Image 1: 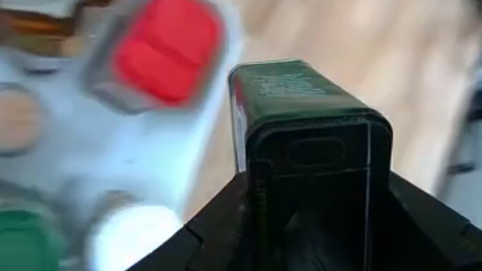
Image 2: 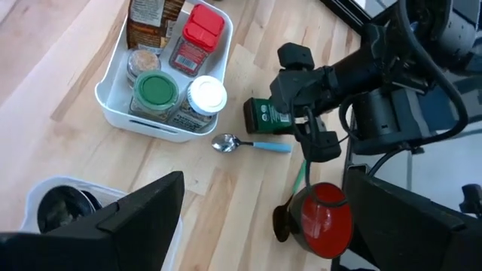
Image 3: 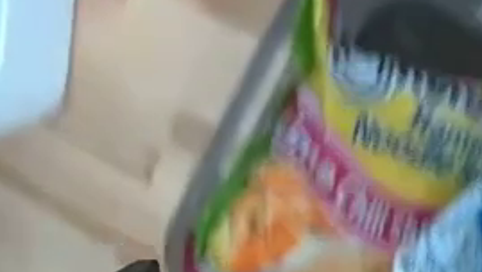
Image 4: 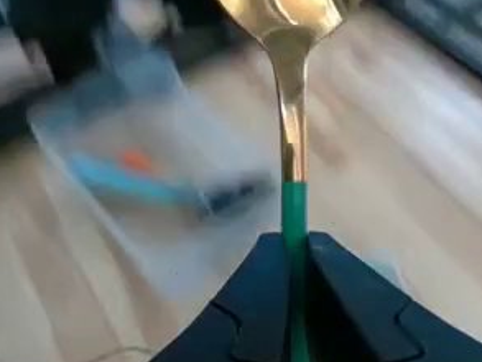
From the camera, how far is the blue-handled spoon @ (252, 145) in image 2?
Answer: ~41 cm
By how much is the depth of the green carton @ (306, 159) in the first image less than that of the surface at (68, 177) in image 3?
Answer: 22 cm
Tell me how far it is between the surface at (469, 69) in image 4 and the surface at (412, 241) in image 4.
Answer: ~24 cm
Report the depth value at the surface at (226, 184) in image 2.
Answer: ~38 cm
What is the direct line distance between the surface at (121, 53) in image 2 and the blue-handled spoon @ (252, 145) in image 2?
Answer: ~24 cm
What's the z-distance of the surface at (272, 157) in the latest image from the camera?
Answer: ~52 cm
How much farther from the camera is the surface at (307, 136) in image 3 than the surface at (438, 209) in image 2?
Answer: 10 cm
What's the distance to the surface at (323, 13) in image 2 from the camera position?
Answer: ~62 cm
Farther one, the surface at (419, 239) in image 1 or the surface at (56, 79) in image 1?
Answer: the surface at (56, 79) in image 1
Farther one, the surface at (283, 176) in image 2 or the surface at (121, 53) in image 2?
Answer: the surface at (283, 176) in image 2
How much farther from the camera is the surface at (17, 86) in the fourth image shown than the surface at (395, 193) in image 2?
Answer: 50 cm
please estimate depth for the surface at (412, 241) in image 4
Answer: ~46 cm
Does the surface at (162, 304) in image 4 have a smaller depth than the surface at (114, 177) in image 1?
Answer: no
